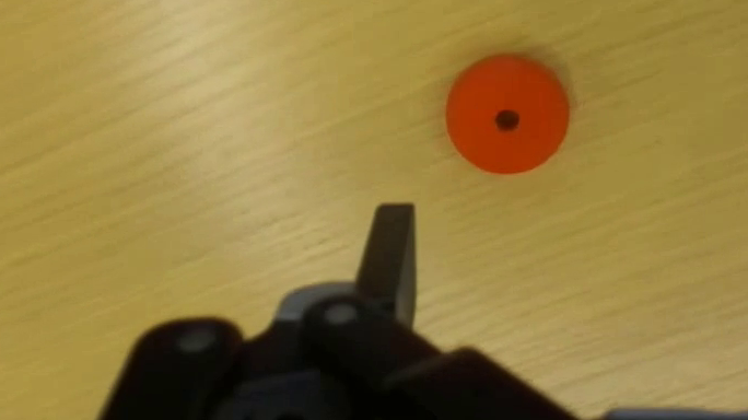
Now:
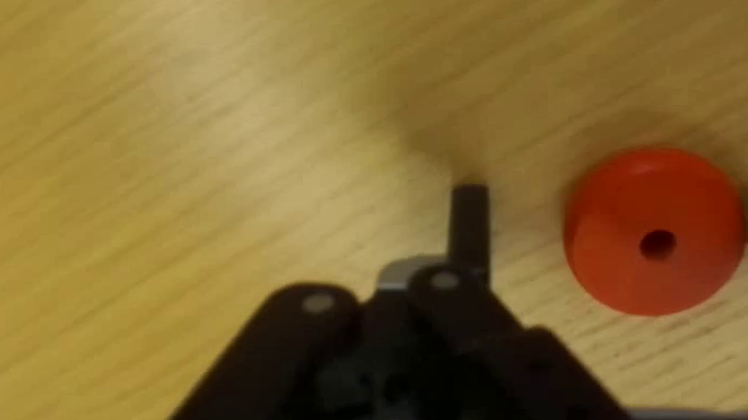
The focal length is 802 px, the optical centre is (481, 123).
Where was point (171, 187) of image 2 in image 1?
[182, 38]
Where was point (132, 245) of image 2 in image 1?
[148, 76]
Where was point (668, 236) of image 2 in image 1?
[509, 120]
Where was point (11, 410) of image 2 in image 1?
[37, 190]
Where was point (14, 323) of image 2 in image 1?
[55, 122]
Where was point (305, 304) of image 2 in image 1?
on the gripper
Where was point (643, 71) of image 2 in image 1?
[505, 6]
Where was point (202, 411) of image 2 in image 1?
on the gripper
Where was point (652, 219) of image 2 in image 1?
[497, 102]
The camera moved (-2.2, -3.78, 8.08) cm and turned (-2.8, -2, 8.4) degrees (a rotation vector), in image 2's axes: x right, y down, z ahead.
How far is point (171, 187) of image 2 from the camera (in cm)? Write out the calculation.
In image 1: (182, 38)
Lens distortion: small
With the camera's turn undone = (182, 38) rotated by (2.8, 2, -8.4) degrees = (200, 42)
Parallax in y = 42 − 187 = -145 px
Pixels from centre = 42 − 123 = -81 px
Depth = (focal length × move down − pixels from centre × move ahead) ÷ parallax = (802 × (-3.78) − (-81) × 8.08) ÷ (-145) = (-3031.56 − (-654.48)) ÷ (-145) = -2377.08 ÷ (-145) = 16.4 cm
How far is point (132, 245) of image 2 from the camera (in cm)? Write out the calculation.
In image 1: (148, 76)
Lens distortion: small
With the camera's turn undone = (148, 76) rotated by (2.8, 2, -8.4) degrees = (173, 84)
Parallax in y = 84 − 245 = -161 px
Pixels from centre = 84 − 123 = -39 px
Depth = (focal length × move down − pixels from centre × move ahead) ÷ parallax = (802 × (-3.78) − (-39) × 8.08) ÷ (-161) = (-3031.56 − (-315.12)) ÷ (-161) = -2716.44 ÷ (-161) = 16.9 cm
